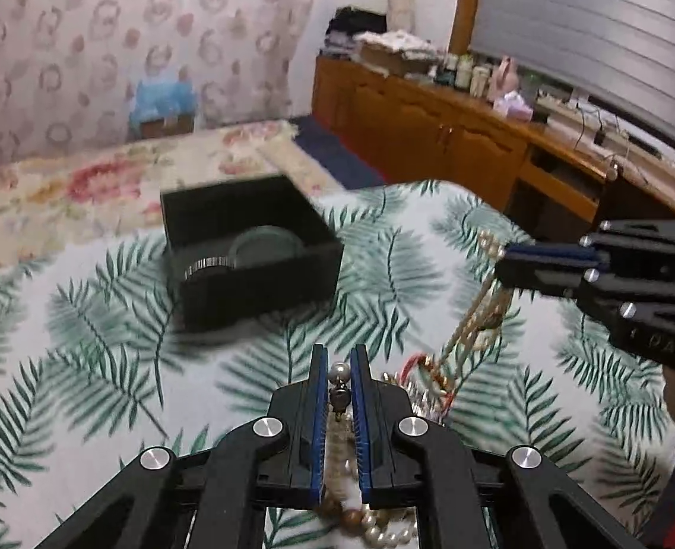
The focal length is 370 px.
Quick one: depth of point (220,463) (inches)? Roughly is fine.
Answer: 3 in.
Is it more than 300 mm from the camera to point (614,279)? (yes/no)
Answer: No.
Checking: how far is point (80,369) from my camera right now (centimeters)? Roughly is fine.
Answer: 21 cm.
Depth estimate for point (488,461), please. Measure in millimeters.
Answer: 73 mm.
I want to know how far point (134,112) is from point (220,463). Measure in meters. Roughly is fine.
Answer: 2.11 m.
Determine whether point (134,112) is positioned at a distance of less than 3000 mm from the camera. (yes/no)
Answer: Yes.
